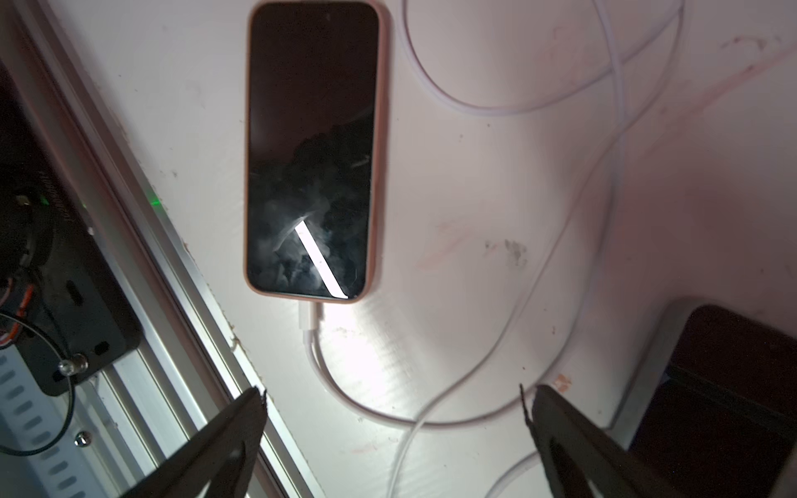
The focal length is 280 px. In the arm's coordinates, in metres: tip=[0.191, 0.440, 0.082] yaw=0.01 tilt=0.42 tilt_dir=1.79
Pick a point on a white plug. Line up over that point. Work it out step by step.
White plug: pixel (308, 319)
Going straight down, the gripper lands at: (405, 331)
Gap right in the image ~ -0.057 m
Gap up in the image ~ 0.005 m
Image right, in the arm's axes = (cos(yaw), sin(yaw)) = (cos(0.01), sin(0.01)) = (1.000, 0.010)
Image up, in the arm's axes = (-sin(yaw), cos(yaw)) = (-0.010, 1.000)
Move = gap right * image right + gap up * image up = -0.057 * (1.000, 0.010) + 0.005 * (-0.010, 1.000) = (-0.057, 0.004) m
Goal = tip + move = (0.191, 0.440) + (-0.057, 0.004) = (0.134, 0.444) m
Distance to move = sqrt((-0.057)**2 + 0.004**2) = 0.057 m
Lined up already (within 0.02 m)? 0.057 >= 0.02, so no
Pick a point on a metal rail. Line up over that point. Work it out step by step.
Metal rail: pixel (173, 258)
Going straight down, the gripper lands at: (405, 331)
Gap right in the image ~ -0.145 m
Gap up in the image ~ 0.036 m
Image right, in the arm's axes = (cos(yaw), sin(yaw)) = (cos(0.01), sin(0.01)) = (1.000, 0.010)
Image up, in the arm's axes = (-sin(yaw), cos(yaw)) = (-0.010, 1.000)
Move = gap right * image right + gap up * image up = -0.145 * (1.000, 0.010) + 0.036 * (-0.010, 1.000) = (-0.145, 0.035) m
Goal = tip + move = (0.191, 0.440) + (-0.145, 0.035) = (0.046, 0.475) m
Distance to move = sqrt((-0.145)**2 + 0.035**2) = 0.149 m
Lined up already (within 0.02 m)? 0.149 >= 0.02, so no
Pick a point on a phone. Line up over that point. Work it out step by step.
Phone: pixel (310, 151)
Going straight down, the gripper lands at: (405, 331)
Gap right in the image ~ -0.050 m
Gap up in the image ~ 0.094 m
Image right, in the arm's axes = (cos(yaw), sin(yaw)) = (cos(0.01), sin(0.01)) = (1.000, 0.010)
Image up, in the arm's axes = (-sin(yaw), cos(yaw)) = (-0.010, 1.000)
Move = gap right * image right + gap up * image up = -0.050 * (1.000, 0.010) + 0.094 * (-0.010, 1.000) = (-0.051, 0.093) m
Goal = tip + move = (0.191, 0.440) + (-0.051, 0.093) = (0.140, 0.533) m
Distance to move = sqrt((-0.051)**2 + 0.093**2) = 0.106 m
Lined up already (within 0.02 m)? 0.106 >= 0.02, so no
